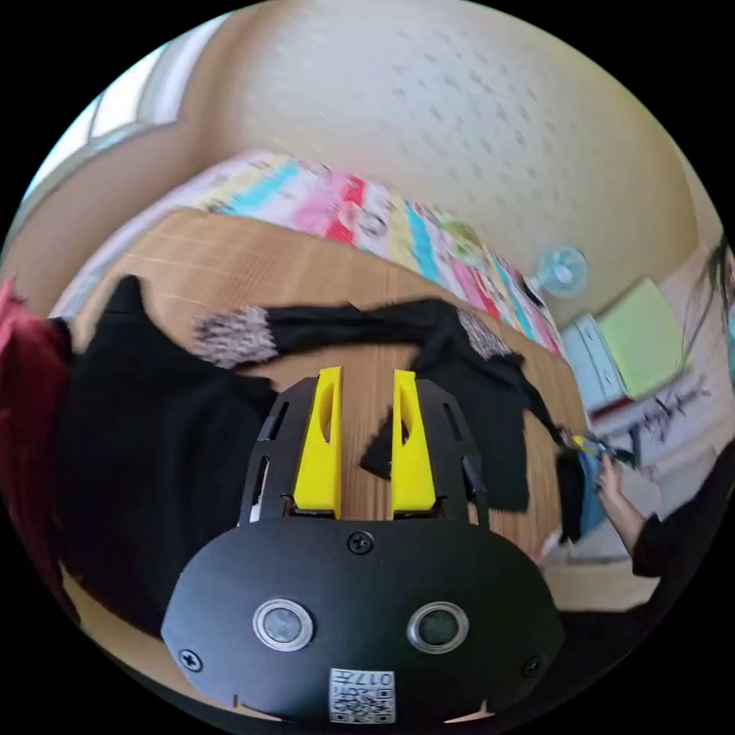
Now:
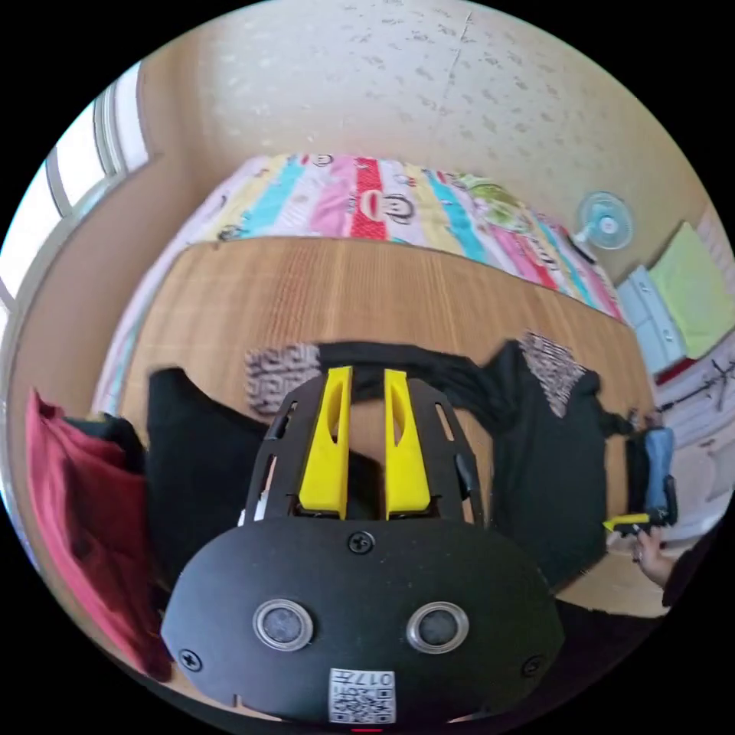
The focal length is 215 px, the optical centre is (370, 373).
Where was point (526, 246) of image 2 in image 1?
[479, 279]
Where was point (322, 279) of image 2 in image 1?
[288, 263]
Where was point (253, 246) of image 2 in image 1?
[235, 222]
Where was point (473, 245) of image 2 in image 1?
[430, 267]
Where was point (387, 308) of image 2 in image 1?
[340, 298]
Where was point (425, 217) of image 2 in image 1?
[393, 236]
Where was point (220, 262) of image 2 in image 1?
[200, 228]
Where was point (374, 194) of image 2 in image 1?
[353, 208]
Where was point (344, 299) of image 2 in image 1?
[303, 282]
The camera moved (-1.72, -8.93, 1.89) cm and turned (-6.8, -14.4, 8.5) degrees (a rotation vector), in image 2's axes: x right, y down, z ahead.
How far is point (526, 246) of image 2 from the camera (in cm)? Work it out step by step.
Same point in image 1: (479, 279)
Lens distortion: too large to triangulate
Estimated depth ≈ 67.2 cm
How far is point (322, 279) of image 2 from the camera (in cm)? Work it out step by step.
Same point in image 1: (288, 263)
Lens distortion: too large to triangulate
Estimated depth ≈ 44.8 cm
